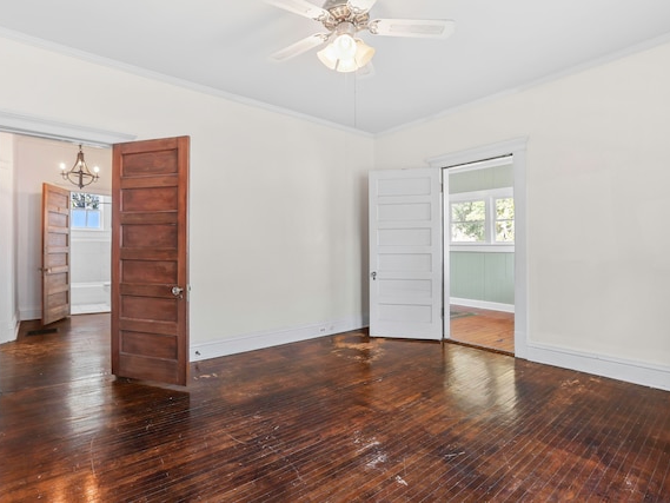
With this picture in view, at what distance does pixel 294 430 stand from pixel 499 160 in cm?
422

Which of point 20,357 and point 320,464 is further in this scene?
point 20,357

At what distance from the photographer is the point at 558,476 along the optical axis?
1.97 meters

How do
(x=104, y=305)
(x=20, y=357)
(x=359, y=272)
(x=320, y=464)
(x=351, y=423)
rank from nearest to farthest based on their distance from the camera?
(x=320, y=464) → (x=351, y=423) → (x=20, y=357) → (x=359, y=272) → (x=104, y=305)

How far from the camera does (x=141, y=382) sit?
10.8 ft

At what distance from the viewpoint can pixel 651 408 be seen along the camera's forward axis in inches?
110

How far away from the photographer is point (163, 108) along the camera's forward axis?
3646 mm

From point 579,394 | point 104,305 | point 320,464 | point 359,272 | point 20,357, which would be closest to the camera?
point 320,464

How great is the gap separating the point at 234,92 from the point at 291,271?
7.19 ft

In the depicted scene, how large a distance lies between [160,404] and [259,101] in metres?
3.33

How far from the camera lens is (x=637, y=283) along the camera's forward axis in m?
3.27

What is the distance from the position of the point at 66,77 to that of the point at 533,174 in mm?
4561

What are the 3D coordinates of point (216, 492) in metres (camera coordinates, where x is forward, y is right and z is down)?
(1.80, -0.59, 1.20)

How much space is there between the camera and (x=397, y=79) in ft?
12.3

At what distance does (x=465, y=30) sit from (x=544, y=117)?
4.88 feet

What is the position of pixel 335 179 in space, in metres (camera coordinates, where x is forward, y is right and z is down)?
(5.11, -0.01, -1.01)

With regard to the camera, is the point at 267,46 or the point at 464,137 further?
the point at 464,137

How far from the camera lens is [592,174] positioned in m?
3.50

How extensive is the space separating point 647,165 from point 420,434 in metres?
2.99

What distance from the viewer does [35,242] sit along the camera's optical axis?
19.3 ft

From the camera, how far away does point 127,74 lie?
3429 millimetres

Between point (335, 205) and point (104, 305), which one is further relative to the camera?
point (104, 305)

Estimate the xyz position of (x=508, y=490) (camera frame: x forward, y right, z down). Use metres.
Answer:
(1.85, 0.86, 1.20)
